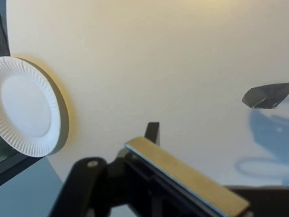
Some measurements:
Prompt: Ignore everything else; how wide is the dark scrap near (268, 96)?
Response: 3.7 cm

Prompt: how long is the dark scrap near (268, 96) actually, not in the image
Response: 6.5 cm

